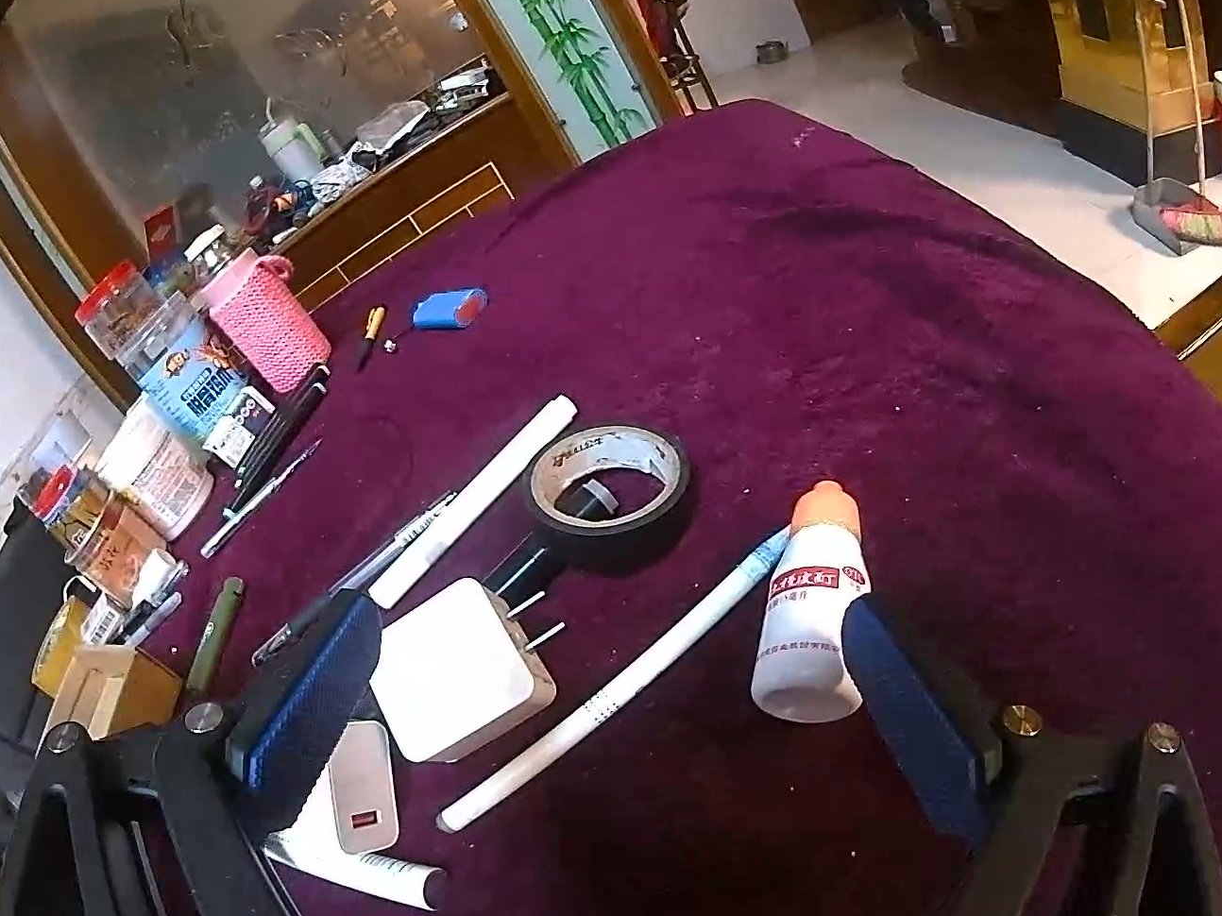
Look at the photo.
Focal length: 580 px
The black tape roll at (636, 537) narrower than 2.3 centimeters? -> no
In the image, should the black tape roll at (636, 537) move up or down to reach the pink basket at (253, 303)? -> up
Horizontal direction for moving the white charger at (458, 674) to the orange cap at (825, 503)? (left/right) -> right
Which direction, right or left, would a robot push the pink basket at (253, 303) to get it to the white charger at (458, 674)? -> right
Is the pink basket at (253, 303) farther from the camera or closer to it than the orange cap at (825, 503)? -> farther
If someone dragged the pink basket at (253, 303) to the black tape roll at (636, 537), would that drag bring the object closer to the camera or farther from it? -> closer
Given the black tape roll at (636, 537), is the pink basket at (253, 303) left or right of it in the image? -> left
does moving the pink basket at (253, 303) to the white charger at (458, 674) mean bringing it closer to the camera or farther from the camera? -> closer
